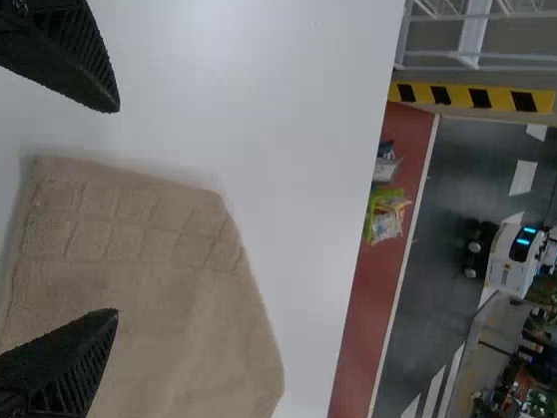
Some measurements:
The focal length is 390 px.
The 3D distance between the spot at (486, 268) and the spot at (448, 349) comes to 135 centimeters.
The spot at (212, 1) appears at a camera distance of 29 centimeters.
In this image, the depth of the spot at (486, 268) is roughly 454 centimeters.
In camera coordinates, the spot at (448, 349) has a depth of 519 centimeters.
